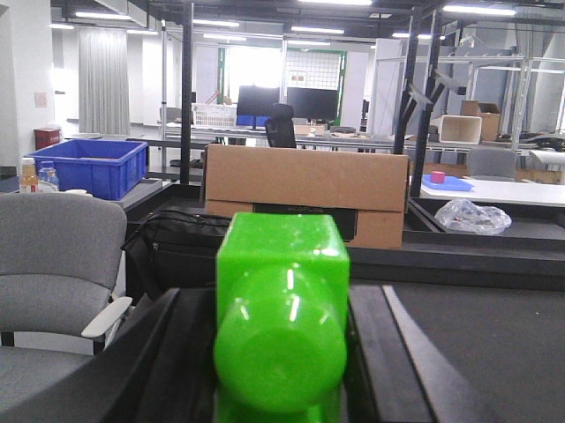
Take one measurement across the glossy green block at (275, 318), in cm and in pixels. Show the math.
True span ≈ 2.7 cm
Endpoints: (216, 317), (347, 320)
Apparent span = √((347 - 216)² + (320 - 317)²) = 131 px
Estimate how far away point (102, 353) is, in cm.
8.2
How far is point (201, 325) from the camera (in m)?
0.09
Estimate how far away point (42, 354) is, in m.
1.18
